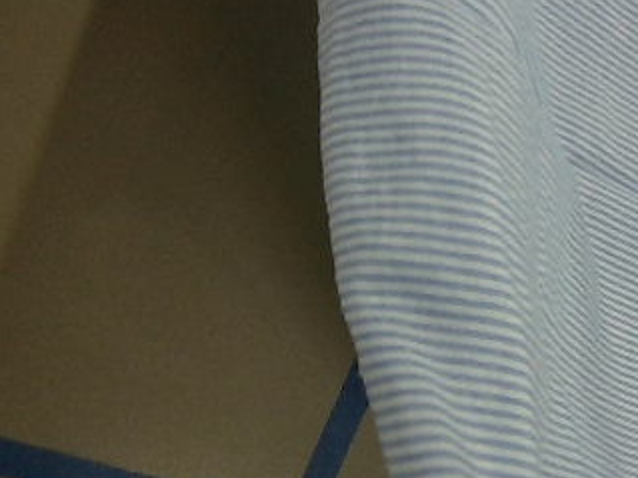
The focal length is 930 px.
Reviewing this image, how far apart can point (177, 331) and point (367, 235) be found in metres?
0.090

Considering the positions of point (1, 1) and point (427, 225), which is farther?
point (1, 1)

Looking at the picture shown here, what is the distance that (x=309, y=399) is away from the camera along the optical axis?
0.881 ft

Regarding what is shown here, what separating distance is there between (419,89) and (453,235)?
0.031 meters

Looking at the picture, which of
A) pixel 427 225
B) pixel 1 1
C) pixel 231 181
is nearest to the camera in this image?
pixel 427 225

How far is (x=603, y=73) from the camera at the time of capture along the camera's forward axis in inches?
10.71

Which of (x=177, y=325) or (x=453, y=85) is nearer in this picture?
(x=453, y=85)

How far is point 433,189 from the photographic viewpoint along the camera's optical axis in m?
0.183

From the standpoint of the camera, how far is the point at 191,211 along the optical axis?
0.252 meters

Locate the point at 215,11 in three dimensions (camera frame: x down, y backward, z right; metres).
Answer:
(-0.059, -0.246, -0.027)

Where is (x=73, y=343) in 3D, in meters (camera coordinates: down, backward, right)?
(0.026, -0.249, -0.062)

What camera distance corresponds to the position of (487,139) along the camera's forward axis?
0.188 m

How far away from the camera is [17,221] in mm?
241

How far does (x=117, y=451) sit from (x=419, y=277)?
11.3 cm

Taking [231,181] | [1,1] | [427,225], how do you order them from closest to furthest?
[427,225], [1,1], [231,181]

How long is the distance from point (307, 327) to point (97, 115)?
0.262 feet

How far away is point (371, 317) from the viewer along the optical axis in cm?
18.3

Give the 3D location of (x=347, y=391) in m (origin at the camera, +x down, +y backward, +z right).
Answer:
(0.044, -0.271, 0.008)

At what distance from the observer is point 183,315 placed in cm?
25.6

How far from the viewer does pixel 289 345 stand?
266mm

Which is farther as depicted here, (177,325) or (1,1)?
(177,325)

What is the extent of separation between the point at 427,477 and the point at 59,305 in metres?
0.119
